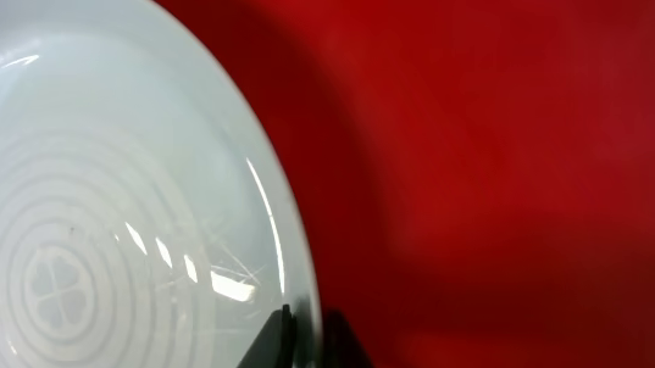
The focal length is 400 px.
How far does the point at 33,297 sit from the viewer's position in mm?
119

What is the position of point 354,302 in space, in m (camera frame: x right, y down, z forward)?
(0.007, 0.030, 0.098)

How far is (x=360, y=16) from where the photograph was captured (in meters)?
0.096

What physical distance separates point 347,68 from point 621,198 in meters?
0.065

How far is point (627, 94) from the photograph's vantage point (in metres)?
0.082

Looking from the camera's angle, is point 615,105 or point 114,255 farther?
point 114,255

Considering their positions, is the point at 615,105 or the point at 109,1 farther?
the point at 109,1

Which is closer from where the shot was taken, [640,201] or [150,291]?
[640,201]

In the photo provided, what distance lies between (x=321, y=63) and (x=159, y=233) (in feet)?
0.206

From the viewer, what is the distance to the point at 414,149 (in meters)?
0.093

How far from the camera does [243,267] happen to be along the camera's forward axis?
0.325 feet

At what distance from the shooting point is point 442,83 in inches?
3.60

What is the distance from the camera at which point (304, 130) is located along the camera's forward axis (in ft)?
0.330

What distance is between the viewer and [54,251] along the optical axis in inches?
4.56

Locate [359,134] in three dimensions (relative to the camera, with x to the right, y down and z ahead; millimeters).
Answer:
(8, -12, 97)

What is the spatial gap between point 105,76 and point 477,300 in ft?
0.380

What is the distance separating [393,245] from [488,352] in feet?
0.105

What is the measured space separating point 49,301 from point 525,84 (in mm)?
144

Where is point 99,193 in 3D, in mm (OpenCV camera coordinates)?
(-66, 3, 112)

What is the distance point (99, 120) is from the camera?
113mm
